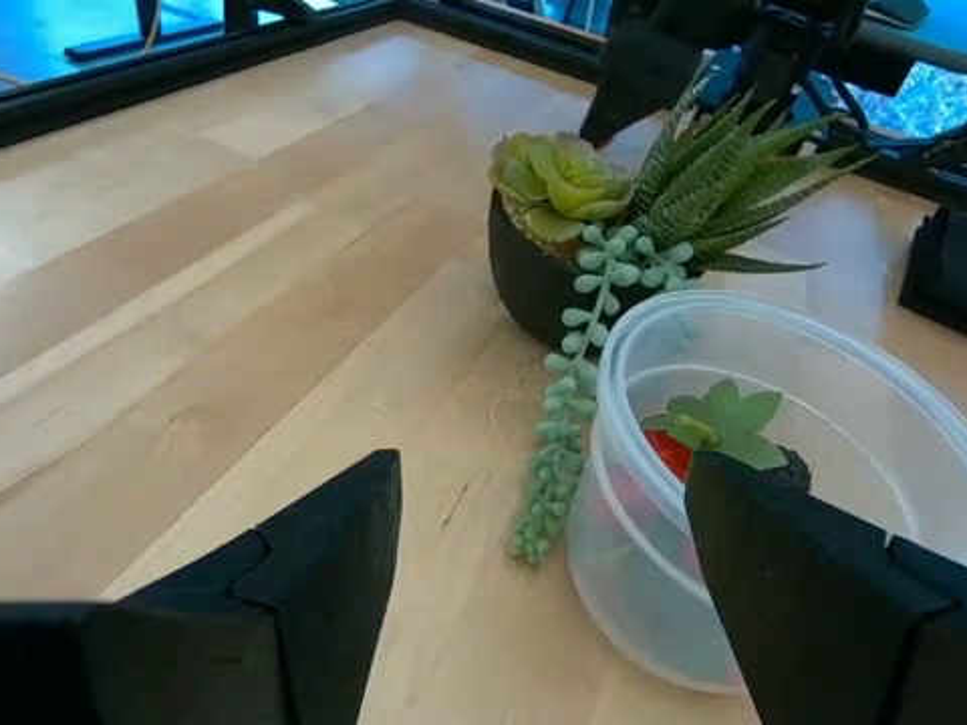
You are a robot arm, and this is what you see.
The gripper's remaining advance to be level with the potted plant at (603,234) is 0.17 meters.
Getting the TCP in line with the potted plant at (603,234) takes 0.04 meters right and 0.02 meters up.
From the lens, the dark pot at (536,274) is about 0.28 meters away.
